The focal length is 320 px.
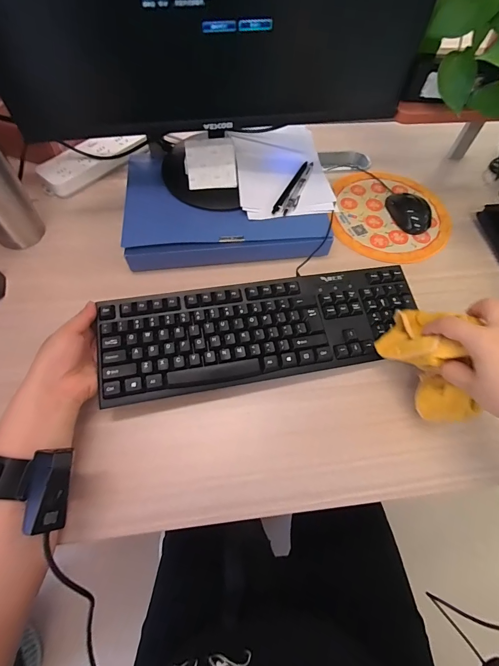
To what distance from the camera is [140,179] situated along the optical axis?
1.733 feet

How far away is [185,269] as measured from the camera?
52.0 cm

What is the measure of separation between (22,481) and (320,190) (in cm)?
54.6

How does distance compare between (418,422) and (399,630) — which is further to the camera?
(399,630)

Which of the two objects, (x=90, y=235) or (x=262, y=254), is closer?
(x=262, y=254)

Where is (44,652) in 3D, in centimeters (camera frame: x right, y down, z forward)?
(-49.6, 77.1, 77.6)

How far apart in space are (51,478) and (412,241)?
597 millimetres

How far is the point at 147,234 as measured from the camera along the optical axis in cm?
47.3

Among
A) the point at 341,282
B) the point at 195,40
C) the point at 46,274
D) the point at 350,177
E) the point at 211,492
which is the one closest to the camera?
the point at 211,492

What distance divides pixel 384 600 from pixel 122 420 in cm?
49.6

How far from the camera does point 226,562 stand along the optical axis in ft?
1.638

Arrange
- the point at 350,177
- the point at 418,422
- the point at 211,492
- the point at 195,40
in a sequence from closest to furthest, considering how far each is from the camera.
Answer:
1. the point at 211,492
2. the point at 418,422
3. the point at 350,177
4. the point at 195,40

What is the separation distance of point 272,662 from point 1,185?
65.9 centimetres

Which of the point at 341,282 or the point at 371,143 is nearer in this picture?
the point at 341,282

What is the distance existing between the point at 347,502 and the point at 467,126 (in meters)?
0.697

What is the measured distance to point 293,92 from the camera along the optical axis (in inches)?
31.54

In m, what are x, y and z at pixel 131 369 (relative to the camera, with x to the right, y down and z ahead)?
(-0.140, 0.043, 0.383)

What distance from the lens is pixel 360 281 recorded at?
46.6cm

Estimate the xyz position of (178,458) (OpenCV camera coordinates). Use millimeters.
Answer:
(-84, 148, 380)

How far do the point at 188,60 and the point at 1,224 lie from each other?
0.556 metres

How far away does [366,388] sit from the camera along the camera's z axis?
42.4 cm

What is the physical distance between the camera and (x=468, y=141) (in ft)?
2.041

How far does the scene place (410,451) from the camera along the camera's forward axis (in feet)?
1.287
